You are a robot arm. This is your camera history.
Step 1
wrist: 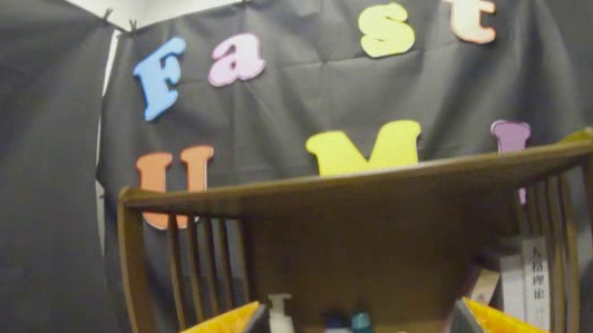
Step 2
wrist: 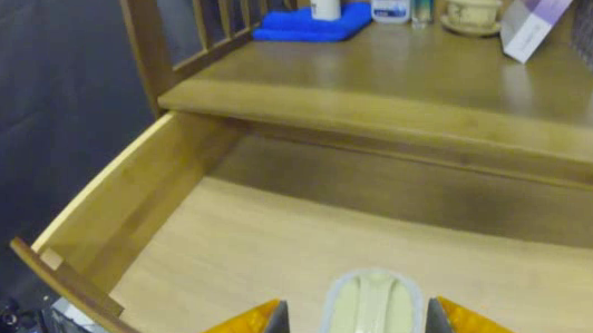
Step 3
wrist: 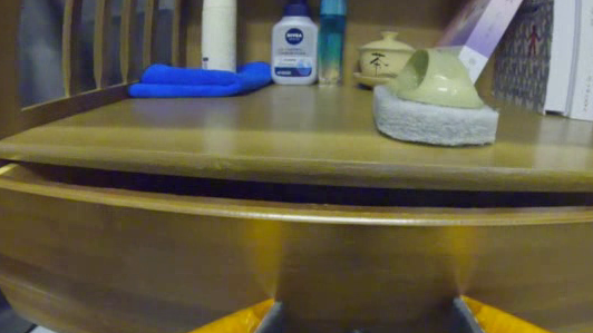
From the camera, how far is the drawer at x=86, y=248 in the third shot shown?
5.6 inches.

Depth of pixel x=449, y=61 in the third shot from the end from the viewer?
39.5 inches.

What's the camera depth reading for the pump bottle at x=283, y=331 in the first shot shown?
23.4 inches.

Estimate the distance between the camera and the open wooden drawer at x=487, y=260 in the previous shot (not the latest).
10.9 inches.

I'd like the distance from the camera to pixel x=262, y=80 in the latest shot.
17.2 inches.

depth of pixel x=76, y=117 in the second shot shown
38.5 inches.

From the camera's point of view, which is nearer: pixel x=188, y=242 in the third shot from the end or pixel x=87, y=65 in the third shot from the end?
Pixel x=188, y=242 in the third shot from the end.

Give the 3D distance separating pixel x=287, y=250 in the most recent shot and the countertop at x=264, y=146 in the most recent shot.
3.0 inches.

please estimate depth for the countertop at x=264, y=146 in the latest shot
7.3 inches.

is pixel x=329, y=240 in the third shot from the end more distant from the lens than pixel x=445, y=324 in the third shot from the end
Yes.

